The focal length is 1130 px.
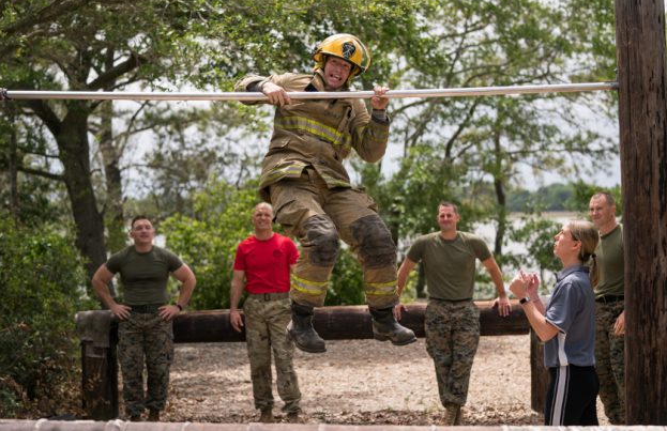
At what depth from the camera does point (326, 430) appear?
428cm

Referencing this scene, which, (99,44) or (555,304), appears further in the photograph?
(99,44)

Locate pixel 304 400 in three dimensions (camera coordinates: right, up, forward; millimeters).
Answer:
(-275, -1762, 10731)

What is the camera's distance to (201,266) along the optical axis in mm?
13614

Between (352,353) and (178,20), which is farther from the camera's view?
(352,353)

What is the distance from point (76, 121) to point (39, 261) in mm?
5896

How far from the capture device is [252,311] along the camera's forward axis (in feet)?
27.9

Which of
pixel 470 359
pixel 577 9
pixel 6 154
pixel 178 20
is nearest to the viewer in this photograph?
pixel 470 359

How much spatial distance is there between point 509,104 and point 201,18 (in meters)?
8.61

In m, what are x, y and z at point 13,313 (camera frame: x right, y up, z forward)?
(-2.70, -0.83, 9.54)

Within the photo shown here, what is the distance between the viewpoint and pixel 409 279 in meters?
15.4

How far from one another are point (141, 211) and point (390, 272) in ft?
45.4

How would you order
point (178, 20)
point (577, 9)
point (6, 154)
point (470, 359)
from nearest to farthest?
point (470, 359)
point (178, 20)
point (6, 154)
point (577, 9)

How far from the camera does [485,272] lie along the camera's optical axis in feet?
59.8

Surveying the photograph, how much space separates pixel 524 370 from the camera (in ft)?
40.5

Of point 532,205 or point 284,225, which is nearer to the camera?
point 284,225

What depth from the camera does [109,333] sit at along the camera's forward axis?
28.3ft

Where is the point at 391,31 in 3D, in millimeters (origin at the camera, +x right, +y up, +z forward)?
(689, 2195, 13456)

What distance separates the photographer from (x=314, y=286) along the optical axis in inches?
221

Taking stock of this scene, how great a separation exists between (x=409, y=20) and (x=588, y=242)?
823 cm

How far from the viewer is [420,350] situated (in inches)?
537

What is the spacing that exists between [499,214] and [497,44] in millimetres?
2816

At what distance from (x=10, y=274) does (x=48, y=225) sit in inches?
195
